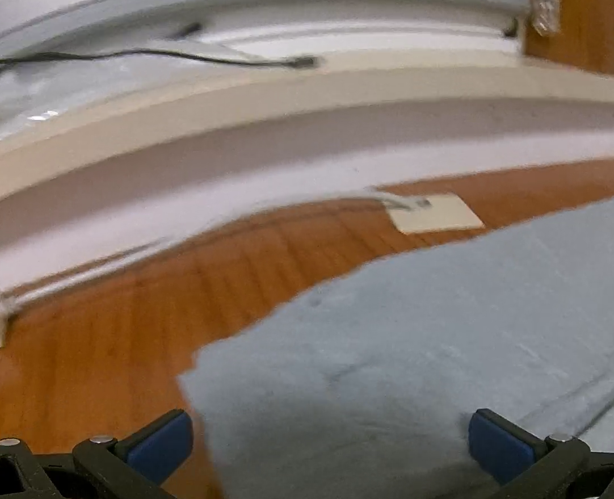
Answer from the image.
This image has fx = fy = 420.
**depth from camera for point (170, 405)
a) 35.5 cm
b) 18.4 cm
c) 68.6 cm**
b

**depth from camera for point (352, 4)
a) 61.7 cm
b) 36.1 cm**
b

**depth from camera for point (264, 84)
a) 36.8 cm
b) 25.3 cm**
b

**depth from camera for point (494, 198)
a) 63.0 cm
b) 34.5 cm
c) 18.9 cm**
b

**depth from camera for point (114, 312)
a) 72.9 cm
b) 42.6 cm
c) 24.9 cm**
c

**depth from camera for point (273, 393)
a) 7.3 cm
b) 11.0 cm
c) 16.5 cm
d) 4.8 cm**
c

